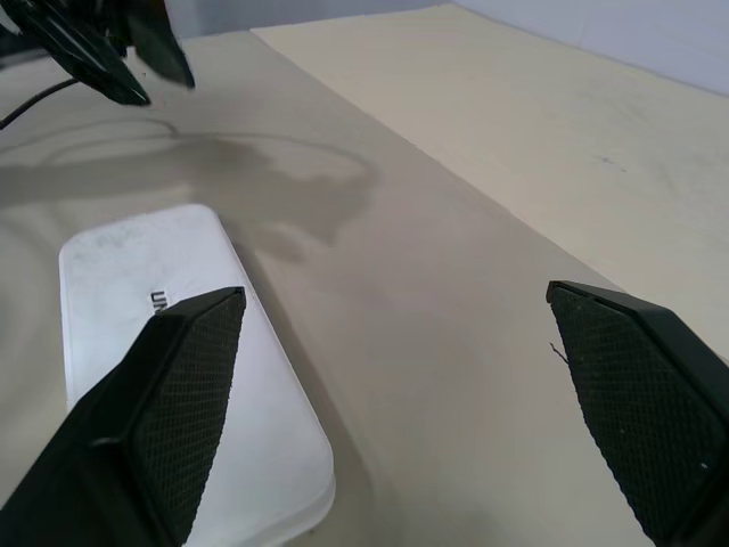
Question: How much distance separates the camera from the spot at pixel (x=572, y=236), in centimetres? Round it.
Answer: 29

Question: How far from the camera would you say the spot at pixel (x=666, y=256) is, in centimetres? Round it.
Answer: 28

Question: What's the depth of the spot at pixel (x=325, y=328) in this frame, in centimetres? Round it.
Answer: 22

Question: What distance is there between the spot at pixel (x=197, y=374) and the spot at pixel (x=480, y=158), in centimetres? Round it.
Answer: 34

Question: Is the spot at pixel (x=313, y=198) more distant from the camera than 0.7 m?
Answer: no

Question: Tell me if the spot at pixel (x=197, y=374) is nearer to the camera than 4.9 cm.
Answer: no

